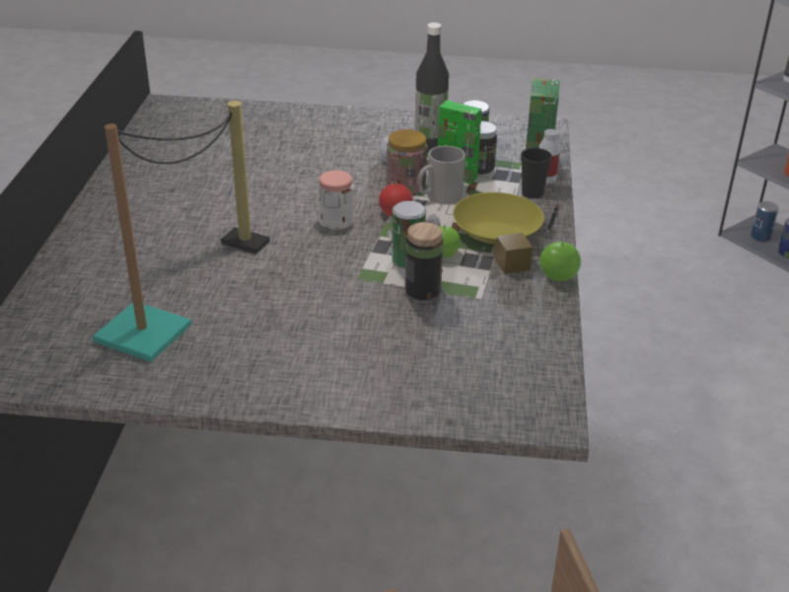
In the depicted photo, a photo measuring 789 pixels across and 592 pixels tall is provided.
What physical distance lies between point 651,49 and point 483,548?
2915 millimetres

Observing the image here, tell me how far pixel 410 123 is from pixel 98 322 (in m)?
1.019

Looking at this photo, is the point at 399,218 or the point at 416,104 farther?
the point at 416,104

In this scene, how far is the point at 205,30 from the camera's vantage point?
484.8cm

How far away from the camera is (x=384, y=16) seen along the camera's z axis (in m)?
4.701

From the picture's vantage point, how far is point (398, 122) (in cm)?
262.8

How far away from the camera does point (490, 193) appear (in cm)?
226.4

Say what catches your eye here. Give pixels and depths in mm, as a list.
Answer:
- jar (406, 159): 2275 mm
- block (513, 253): 2062 mm

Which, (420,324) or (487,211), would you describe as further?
(487,211)

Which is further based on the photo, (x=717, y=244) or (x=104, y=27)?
(x=104, y=27)

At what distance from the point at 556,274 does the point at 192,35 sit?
10.861 ft

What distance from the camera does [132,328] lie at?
1.903m

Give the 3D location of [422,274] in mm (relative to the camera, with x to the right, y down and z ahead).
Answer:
(52, -40, 1967)

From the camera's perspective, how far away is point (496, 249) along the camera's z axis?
2109 mm

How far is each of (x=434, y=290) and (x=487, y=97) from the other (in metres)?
2.568

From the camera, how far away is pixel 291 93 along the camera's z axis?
4.414 meters

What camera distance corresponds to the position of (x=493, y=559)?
7.858ft

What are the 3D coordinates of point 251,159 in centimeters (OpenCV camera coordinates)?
(-33.3, -31.9, 246.2)
